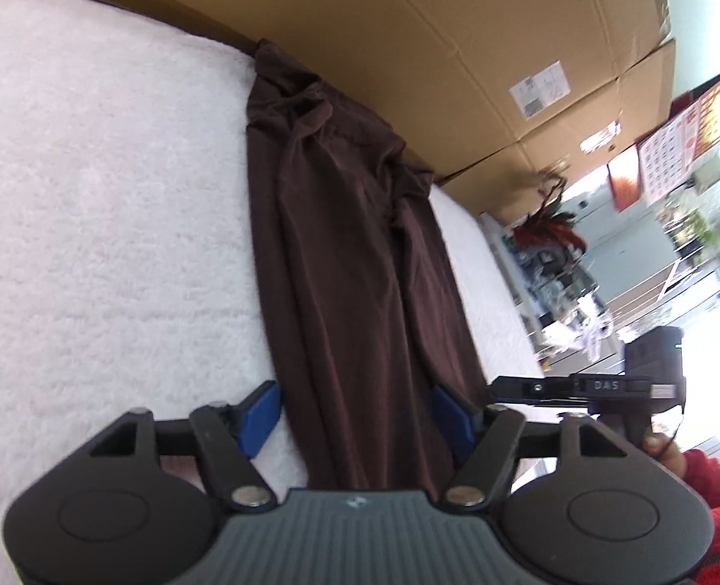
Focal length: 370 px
**Question:** whats closer to the camera point 411,228 or point 292,157
**Answer:** point 292,157

**Question:** Please report the distance between the lens and point 352,337.
**Answer:** 19.1 cm

**Question:** Pick the farther one: point 81,276 or point 298,458.
**Answer:** point 298,458

**Question:** What distance separates point 165,246 from the camera?
**Answer:** 15.1 cm

**Question:** How far away does point 69,204 sit from the point where this was shot?
**Answer:** 11.8 cm

